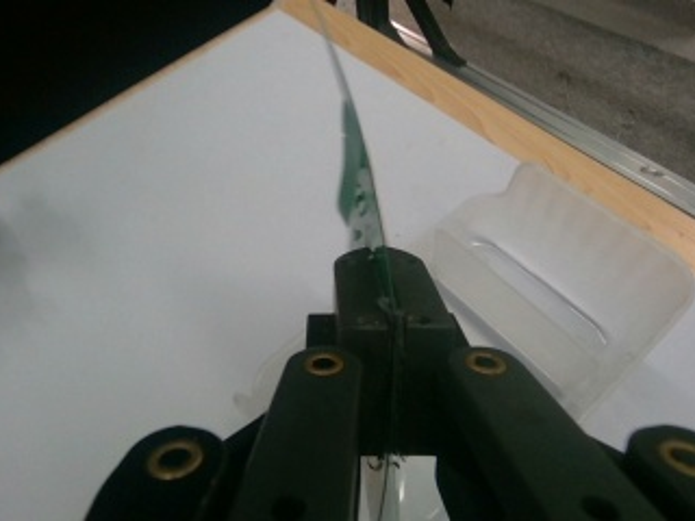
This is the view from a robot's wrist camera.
Tell me how much more distant pixel (630,37) is than pixel (122,209). Use centimetres. Number only. 93.5
I'd like to know the distance between pixel (481,322) and pixel (524,57). Use centimetres. Number only. 129.5
If you measured straight from pixel (122,209) to pixel (630,37) with a ruler, what would you get, in centimetres? Number only. 152.1
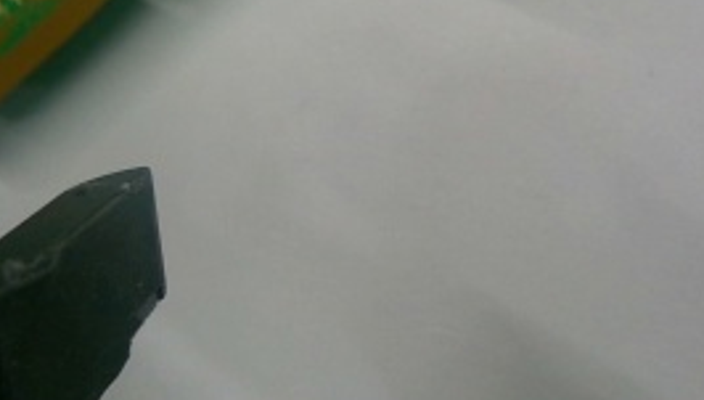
I'd like to know the distance between pixel (416,41) and pixel (316,192). Use centimetres. Number only. 6.4
If you measured straight from pixel (231,149) to pixel (93,59) with a ruler, what would you get, in centimetres? Number only. 6.5
